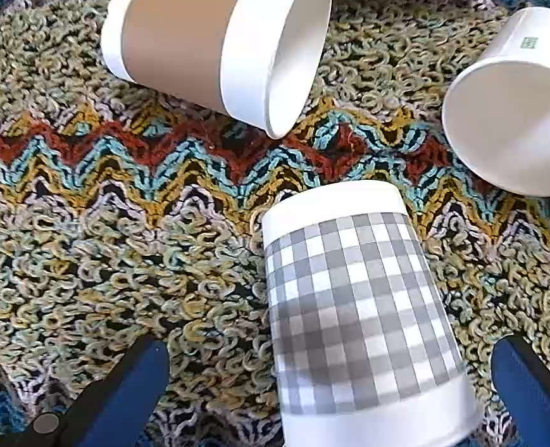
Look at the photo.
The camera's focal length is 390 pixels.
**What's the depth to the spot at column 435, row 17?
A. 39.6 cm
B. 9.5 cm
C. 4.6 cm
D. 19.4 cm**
D. 19.4 cm

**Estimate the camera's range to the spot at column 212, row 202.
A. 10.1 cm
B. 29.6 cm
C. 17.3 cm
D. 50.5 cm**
C. 17.3 cm

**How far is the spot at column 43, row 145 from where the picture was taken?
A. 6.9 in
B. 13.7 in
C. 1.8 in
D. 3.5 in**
A. 6.9 in

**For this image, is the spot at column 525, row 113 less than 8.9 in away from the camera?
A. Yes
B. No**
A. Yes

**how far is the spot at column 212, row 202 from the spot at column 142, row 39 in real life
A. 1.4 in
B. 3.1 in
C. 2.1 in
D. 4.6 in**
B. 3.1 in

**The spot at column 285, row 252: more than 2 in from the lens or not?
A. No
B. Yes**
B. Yes

